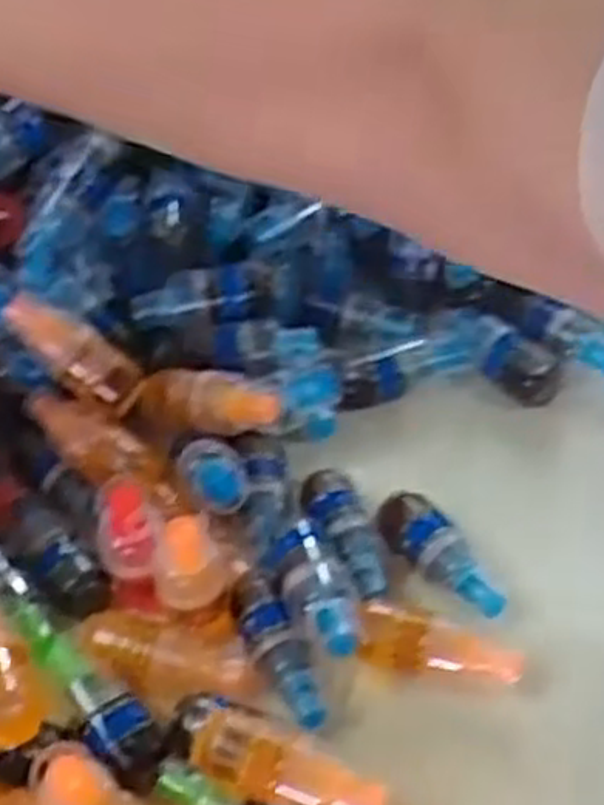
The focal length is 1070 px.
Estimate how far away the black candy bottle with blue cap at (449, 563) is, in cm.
51.4
